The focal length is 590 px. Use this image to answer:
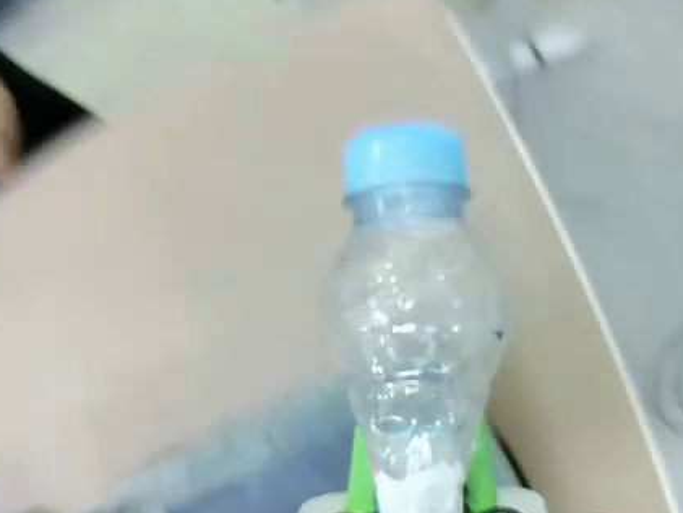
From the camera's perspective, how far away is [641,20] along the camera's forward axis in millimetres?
1258

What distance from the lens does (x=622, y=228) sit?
4.018 ft

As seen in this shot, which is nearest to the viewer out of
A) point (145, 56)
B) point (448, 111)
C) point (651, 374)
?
point (448, 111)

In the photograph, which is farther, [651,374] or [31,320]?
[651,374]

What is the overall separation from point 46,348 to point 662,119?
1331 mm

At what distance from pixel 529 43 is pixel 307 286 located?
113.5cm

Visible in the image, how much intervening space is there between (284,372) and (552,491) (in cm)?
20.9

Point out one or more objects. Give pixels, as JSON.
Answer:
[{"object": "pink-labelled clear bottle", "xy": [406, 312]}]

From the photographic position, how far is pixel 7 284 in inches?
18.05

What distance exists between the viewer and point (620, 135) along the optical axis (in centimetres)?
124.5

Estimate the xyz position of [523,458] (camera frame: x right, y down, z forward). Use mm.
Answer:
(125, 139, 381)

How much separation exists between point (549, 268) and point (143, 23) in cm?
146.1

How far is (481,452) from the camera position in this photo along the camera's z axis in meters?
0.12

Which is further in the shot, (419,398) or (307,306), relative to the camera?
(307,306)

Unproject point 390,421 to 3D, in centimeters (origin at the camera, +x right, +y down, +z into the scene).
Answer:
(0.9, 3.2, 11.2)

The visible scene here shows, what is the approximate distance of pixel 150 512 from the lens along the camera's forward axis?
0.40 metres

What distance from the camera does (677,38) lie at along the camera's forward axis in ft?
4.07

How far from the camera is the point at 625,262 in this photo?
1.22 m
